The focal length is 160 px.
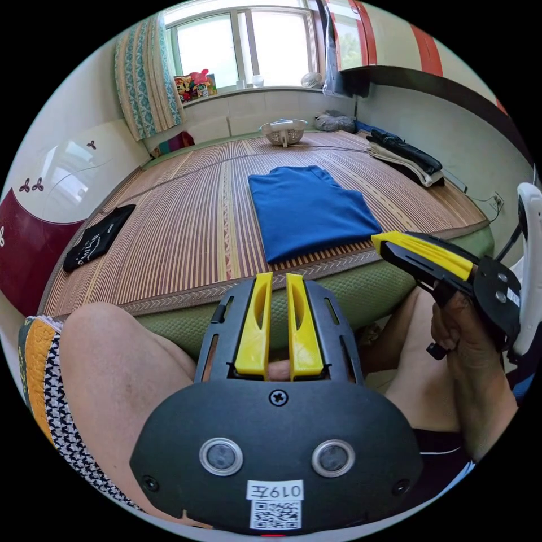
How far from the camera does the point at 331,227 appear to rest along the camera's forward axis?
0.41 meters

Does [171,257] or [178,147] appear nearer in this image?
[171,257]

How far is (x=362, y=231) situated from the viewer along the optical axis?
39.9cm

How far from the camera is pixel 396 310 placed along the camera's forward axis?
0.44 meters

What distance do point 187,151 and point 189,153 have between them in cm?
25.3

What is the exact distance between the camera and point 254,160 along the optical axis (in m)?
0.81

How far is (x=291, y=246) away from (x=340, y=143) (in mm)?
1415

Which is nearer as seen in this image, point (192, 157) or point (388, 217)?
point (388, 217)

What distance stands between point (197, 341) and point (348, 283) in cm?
40.7

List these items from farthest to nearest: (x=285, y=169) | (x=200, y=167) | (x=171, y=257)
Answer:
(x=200, y=167) > (x=285, y=169) > (x=171, y=257)

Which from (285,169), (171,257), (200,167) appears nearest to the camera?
(171,257)

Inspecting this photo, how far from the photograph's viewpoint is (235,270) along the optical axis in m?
0.39

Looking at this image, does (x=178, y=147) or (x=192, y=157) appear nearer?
(x=192, y=157)

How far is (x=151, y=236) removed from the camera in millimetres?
493

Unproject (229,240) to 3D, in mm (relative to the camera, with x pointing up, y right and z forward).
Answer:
(106, -131, 444)

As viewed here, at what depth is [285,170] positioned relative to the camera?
0.59 metres

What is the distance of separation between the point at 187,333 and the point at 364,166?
113.9 centimetres

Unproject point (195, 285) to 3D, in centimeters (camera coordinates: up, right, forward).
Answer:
(-2.2, -20.1, 37.1)

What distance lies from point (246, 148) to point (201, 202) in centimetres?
88.9

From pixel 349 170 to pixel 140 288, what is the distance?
40.51 inches

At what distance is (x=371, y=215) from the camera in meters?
0.40

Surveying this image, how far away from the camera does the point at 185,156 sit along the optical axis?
119.7 cm

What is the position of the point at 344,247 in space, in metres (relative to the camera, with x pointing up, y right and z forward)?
(0.081, 0.190, 0.407)
